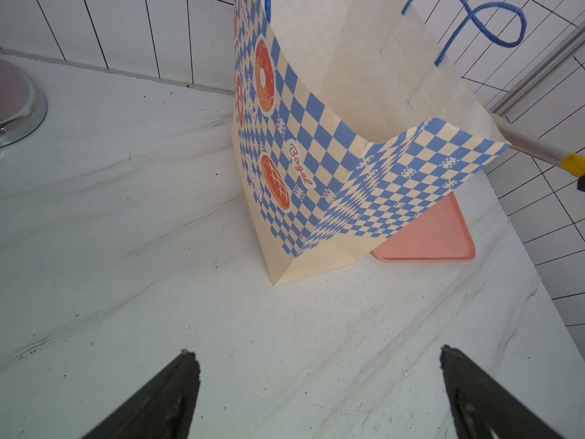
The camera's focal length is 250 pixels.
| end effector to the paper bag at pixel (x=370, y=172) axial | 88 millimetres |
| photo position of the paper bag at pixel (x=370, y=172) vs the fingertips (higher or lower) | higher |
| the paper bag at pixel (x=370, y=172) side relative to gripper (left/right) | right |
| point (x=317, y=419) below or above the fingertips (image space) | below |
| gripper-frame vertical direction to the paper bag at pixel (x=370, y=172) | up |
